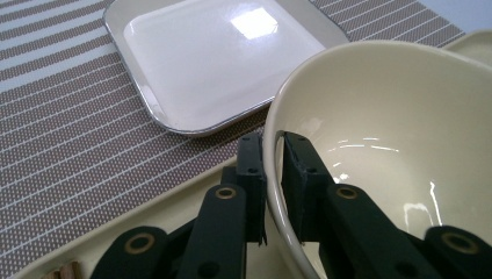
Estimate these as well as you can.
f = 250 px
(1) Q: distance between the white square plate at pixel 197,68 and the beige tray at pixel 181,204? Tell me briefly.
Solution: Estimated: 10.3 centimetres.
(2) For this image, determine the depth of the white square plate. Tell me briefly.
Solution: Around 18.9 centimetres.
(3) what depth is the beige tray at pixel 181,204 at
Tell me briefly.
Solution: About 13.6 centimetres from the camera.
